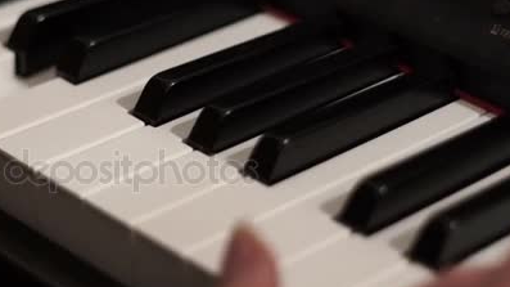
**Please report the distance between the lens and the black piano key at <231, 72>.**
0.627 m.

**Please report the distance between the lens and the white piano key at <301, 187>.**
0.574 m.

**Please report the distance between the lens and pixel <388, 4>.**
0.641 m.

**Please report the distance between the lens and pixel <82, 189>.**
0.565 m.

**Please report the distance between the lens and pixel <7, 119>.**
0.606 m.

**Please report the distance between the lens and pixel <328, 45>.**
0.652 m.

